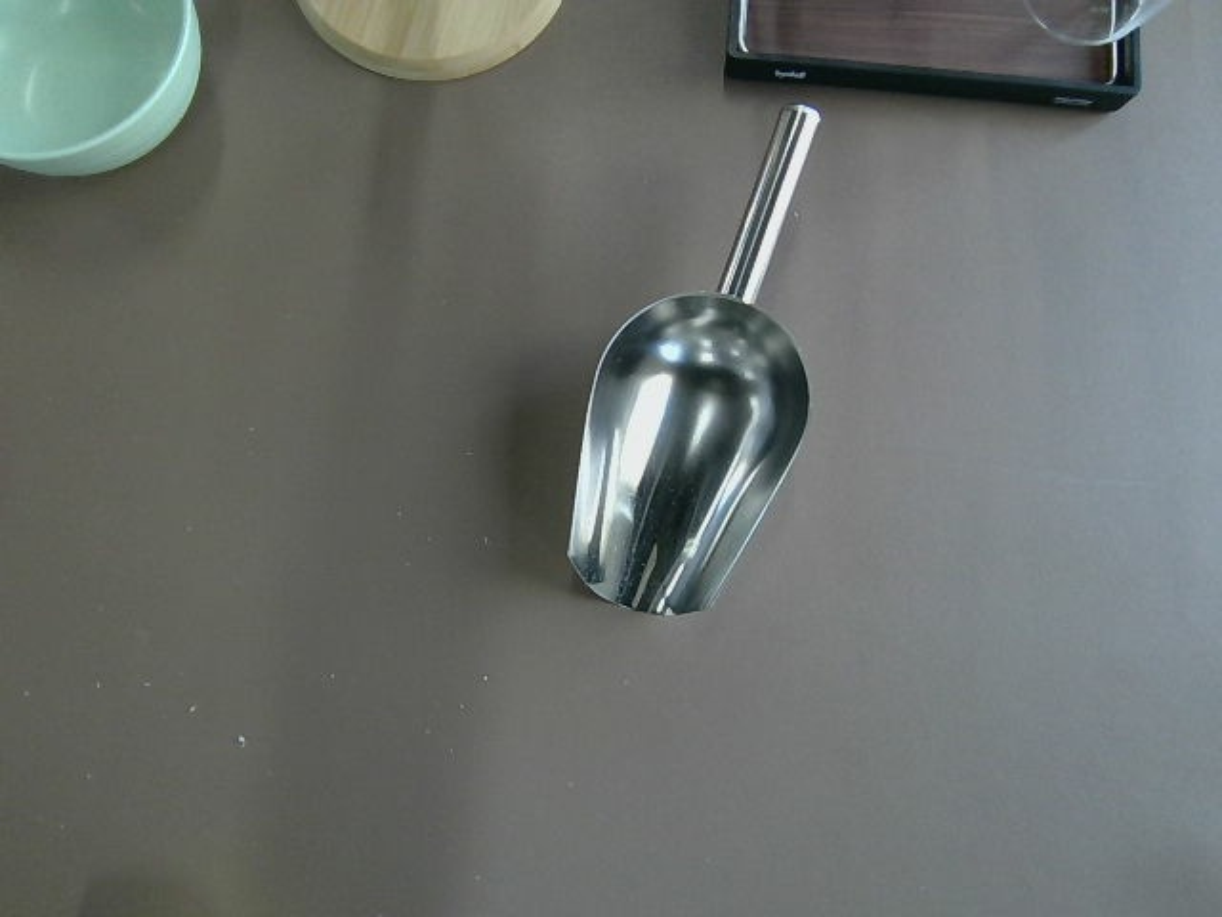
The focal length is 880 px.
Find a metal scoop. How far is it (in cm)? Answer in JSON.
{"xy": [697, 400], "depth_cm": 41.1}
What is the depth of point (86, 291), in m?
0.435
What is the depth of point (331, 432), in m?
0.426
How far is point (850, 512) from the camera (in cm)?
42.3
